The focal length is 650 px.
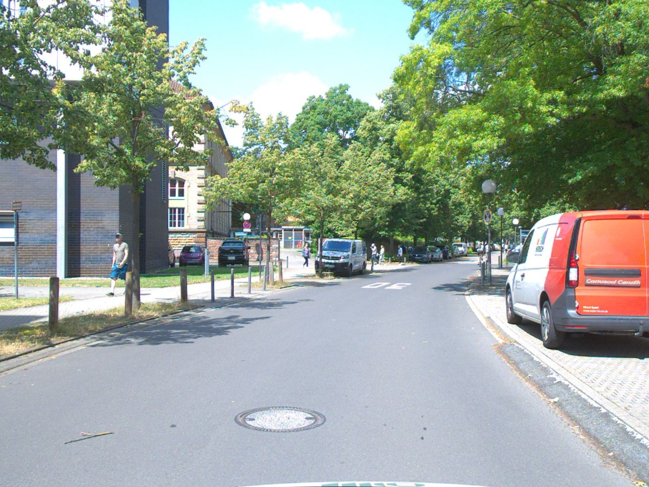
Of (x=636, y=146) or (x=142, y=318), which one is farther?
(x=636, y=146)

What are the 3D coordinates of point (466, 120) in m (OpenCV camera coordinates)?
(3.98, -3.28, 18.27)

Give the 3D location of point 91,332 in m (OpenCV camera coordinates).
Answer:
(-3.86, 1.40, 10.94)

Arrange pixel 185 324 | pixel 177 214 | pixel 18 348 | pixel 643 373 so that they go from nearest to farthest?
pixel 643 373 → pixel 18 348 → pixel 185 324 → pixel 177 214

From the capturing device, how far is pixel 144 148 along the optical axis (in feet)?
50.5

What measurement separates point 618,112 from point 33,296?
18.5 metres

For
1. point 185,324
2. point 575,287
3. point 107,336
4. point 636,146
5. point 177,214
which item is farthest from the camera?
point 177,214

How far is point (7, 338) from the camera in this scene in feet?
33.5

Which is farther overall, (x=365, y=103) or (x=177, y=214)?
(x=365, y=103)

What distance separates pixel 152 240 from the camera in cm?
3527

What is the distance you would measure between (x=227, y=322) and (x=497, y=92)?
10.0 meters

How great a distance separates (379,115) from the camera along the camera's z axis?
56252 mm

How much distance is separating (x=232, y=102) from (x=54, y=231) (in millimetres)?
15090

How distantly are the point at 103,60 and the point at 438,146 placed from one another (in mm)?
11869

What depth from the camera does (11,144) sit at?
9.58 meters

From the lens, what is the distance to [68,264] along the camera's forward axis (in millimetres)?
27121

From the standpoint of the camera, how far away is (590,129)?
23.3 m

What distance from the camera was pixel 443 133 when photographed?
18893 millimetres

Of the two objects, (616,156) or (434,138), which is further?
(434,138)

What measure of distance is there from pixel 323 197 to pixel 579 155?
13500mm

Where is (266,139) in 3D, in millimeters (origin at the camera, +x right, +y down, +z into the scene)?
(-2131, -3613, 24010)

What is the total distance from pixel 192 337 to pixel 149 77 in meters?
6.28

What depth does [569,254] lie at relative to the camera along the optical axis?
8.29 meters
